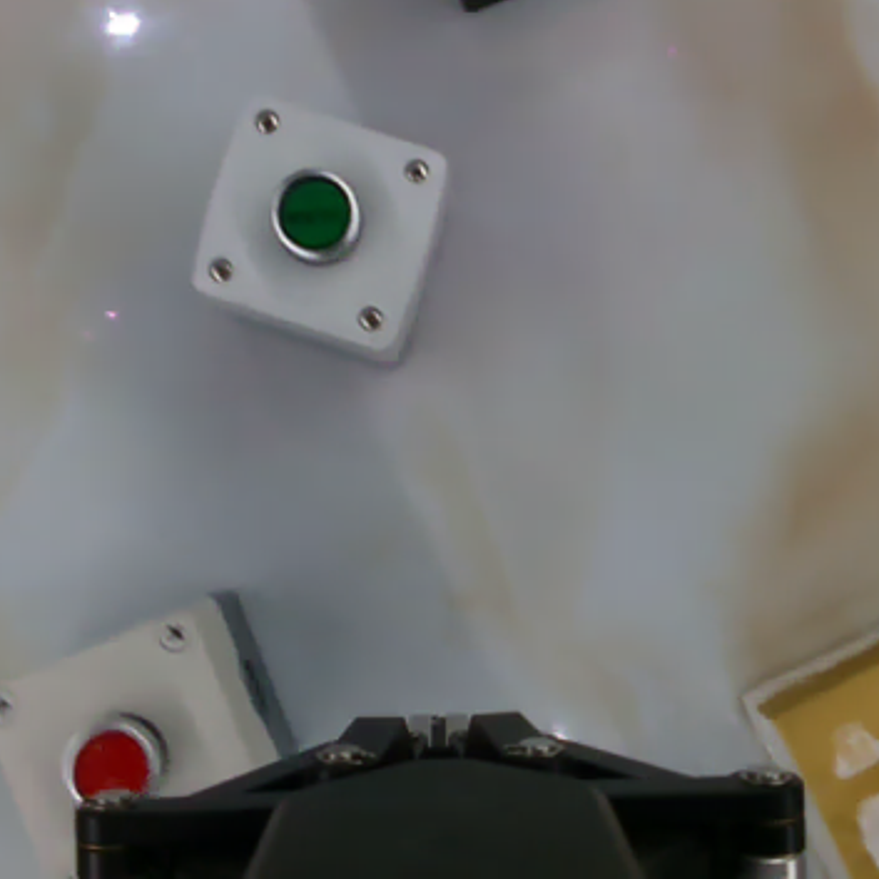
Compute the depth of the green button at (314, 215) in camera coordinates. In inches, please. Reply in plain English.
Relative to the camera, the green button at (314, 215) sits at a depth of 14.4 inches.
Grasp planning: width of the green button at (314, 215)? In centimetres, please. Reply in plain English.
The green button at (314, 215) has a width of 2.7 centimetres.
